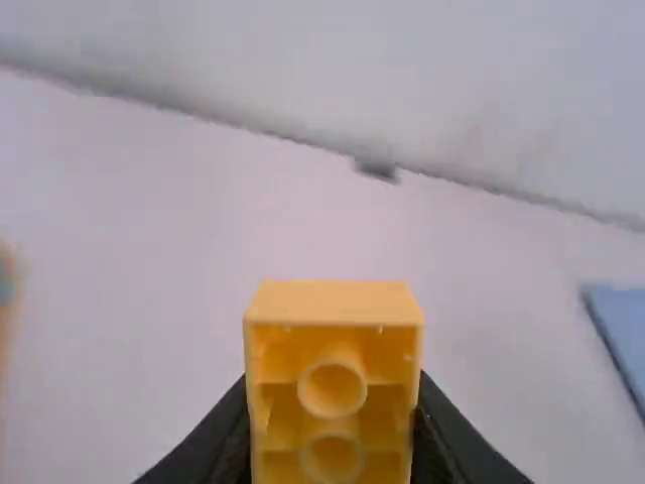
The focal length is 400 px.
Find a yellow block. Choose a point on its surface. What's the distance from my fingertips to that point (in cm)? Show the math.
Where the fingertips would meet: at (333, 388), depth: about 9.5 cm
Yellow block: at (333, 304), depth: about 7.9 cm
Ahead = object depth - fingertip depth = 7.9 - 9.5 = -1.6 cm
Right of the fingertips: about 0.0 cm
Down from the fingertips: about -2.3 cm
Distance = sqrt(ahead^2 + right^2 + down^2) = sqrt((-1.6)^2 + 0.0^2 + (-2.3)^2) = 2.8 cm
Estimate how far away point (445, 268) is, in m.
0.505
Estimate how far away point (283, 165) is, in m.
0.466
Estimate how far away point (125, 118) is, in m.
0.398
